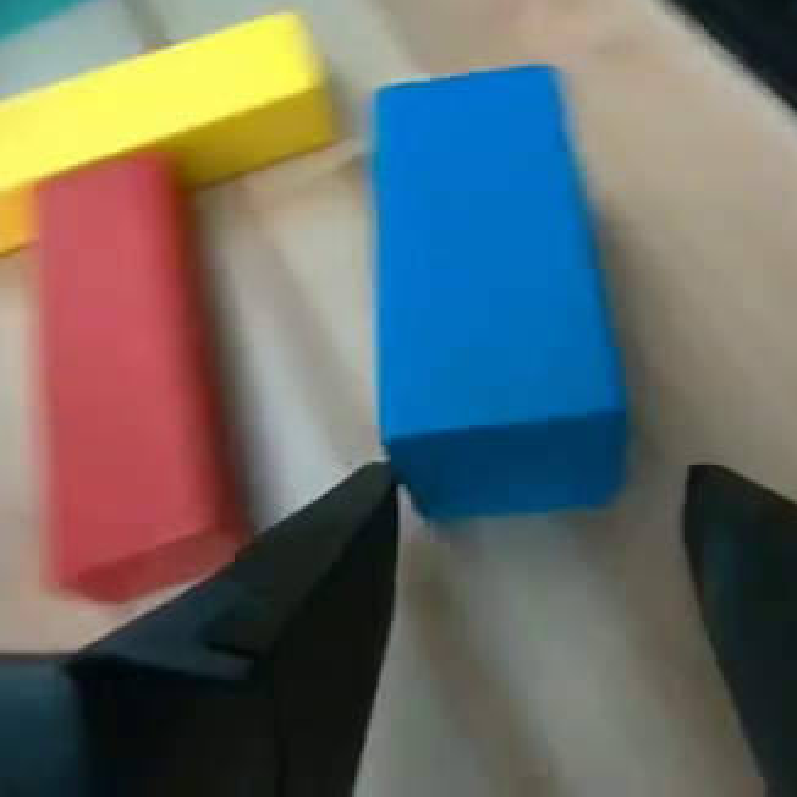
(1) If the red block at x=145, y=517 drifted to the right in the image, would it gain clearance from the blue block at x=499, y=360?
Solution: no
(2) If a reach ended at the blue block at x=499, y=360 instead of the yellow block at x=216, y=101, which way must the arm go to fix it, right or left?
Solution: left
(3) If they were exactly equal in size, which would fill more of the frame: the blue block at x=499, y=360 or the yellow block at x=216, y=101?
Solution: the blue block
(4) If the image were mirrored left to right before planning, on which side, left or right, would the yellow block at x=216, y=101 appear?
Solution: right
